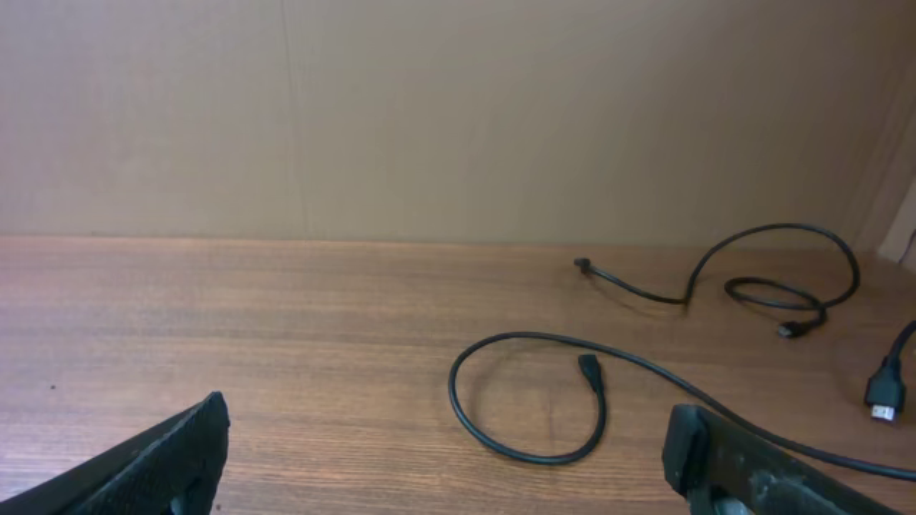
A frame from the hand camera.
finger-to-plug seen at (x=885, y=394) gap (inches) = 17
